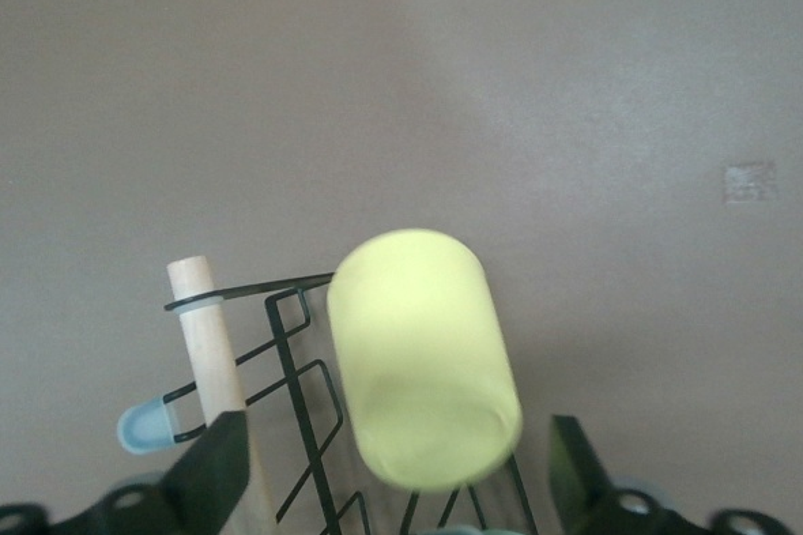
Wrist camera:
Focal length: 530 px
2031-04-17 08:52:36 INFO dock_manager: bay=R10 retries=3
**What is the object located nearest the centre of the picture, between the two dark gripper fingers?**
A pale yellow cup

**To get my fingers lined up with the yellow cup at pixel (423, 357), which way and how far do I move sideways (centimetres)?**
0.6 cm right

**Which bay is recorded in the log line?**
R10

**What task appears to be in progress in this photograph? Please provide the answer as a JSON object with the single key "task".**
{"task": "placing a cup on a wire rack or removing it from one"}

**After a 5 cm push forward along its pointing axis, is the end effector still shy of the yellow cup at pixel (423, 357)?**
no

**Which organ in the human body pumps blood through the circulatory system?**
The heart

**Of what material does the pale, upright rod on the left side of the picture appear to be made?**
Wood

